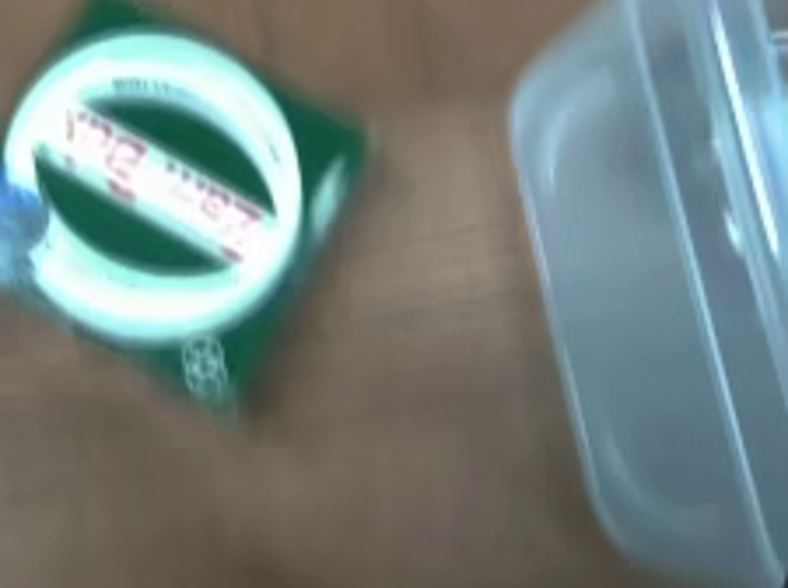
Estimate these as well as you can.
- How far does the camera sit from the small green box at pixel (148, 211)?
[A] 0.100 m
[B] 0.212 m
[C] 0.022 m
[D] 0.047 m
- B
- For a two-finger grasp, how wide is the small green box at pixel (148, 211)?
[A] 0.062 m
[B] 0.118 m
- A
